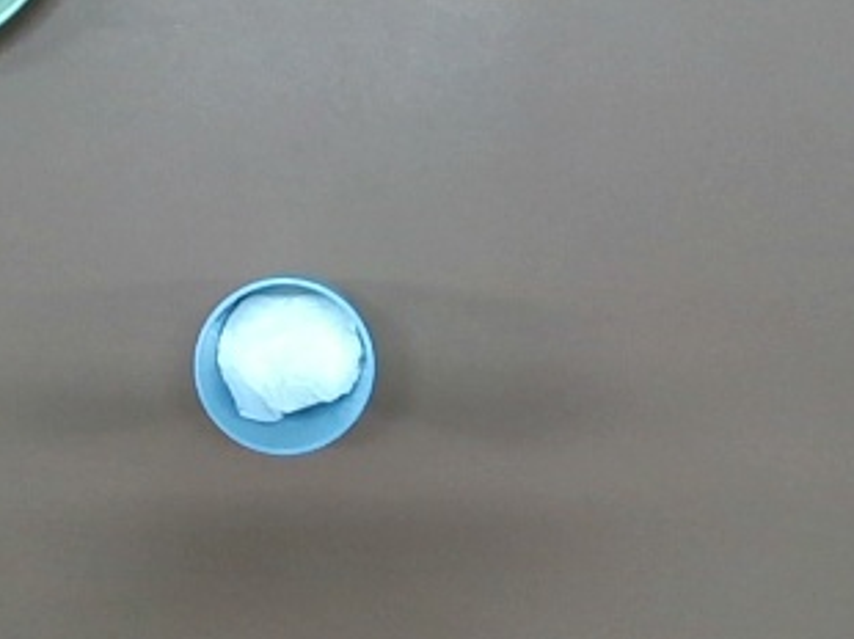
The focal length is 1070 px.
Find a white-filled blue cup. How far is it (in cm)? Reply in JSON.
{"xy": [301, 433], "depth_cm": 51.7}
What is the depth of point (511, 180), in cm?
56.6
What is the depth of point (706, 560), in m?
0.593
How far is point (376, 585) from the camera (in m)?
0.588
